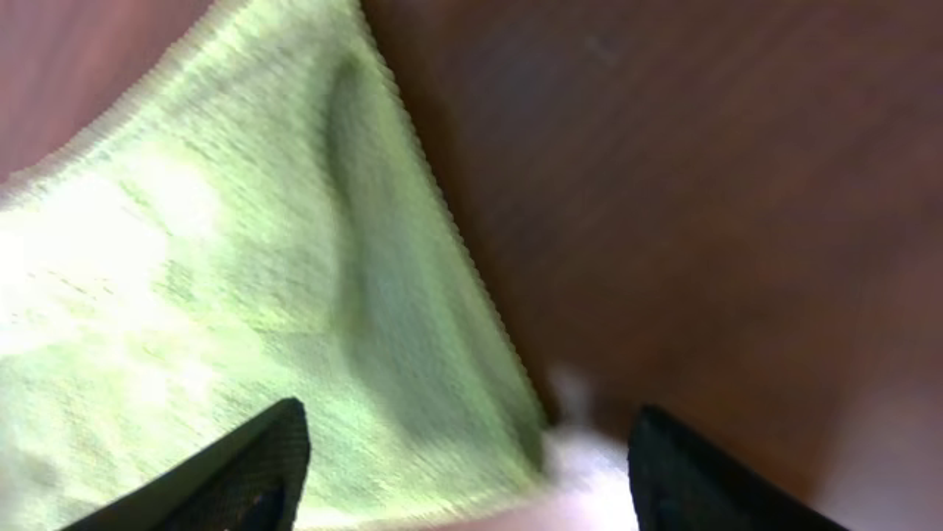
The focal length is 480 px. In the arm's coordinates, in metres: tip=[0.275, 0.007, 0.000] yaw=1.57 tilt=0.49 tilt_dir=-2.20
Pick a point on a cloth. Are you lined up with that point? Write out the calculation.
Cloth: at (237, 270)
Spot straight below the gripper: (490, 411)
Gap right in the image: about -0.072 m
Gap up in the image: about 0.028 m
Image right, in the arm's axes = (cos(yaw), sin(yaw)) = (cos(1.57), sin(1.57)) = (0.001, 1.000)
Image up, in the arm's axes = (-sin(yaw), cos(yaw)) = (-1.000, 0.001)
Move = gap right * image right + gap up * image up = -0.072 * (0.001, 1.000) + 0.028 * (-1.000, 0.001) = (-0.028, -0.072) m
Target = tip + move = (0.275, 0.007) + (-0.028, -0.072) = (0.247, -0.065) m
Distance to move = sqrt((-0.028)^2 + (-0.072)^2) = 0.077 m
Lined up (within 0.02 m)? 0.077 >= 0.02, so no
